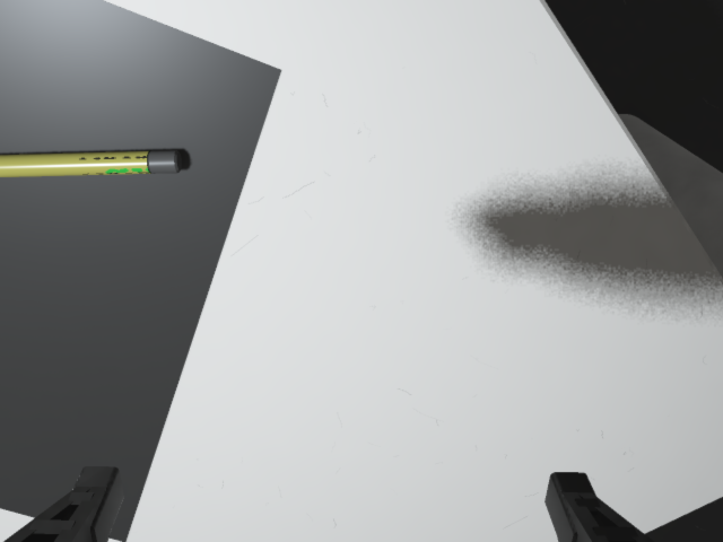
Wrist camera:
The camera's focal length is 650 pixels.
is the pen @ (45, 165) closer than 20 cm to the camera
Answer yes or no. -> no
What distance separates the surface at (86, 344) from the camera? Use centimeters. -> It's 35.4 cm away.
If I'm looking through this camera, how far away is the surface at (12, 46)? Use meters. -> Somewhere near 0.283 m.
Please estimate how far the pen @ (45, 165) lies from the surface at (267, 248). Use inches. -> Close to 4.3 in.
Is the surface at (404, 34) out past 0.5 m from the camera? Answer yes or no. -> no
